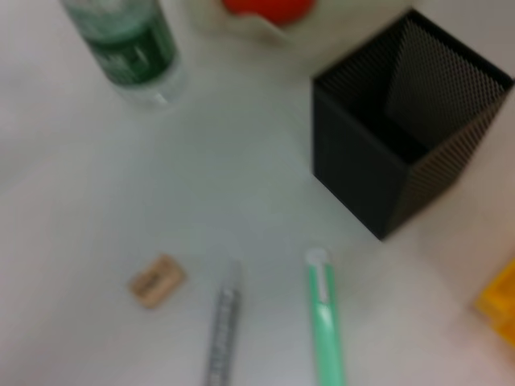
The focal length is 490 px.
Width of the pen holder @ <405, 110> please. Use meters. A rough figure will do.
0.12 m
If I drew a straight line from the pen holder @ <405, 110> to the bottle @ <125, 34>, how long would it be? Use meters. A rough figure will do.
0.19 m
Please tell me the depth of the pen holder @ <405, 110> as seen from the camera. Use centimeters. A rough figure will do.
32 cm
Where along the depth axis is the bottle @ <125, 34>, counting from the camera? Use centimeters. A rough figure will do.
32 cm
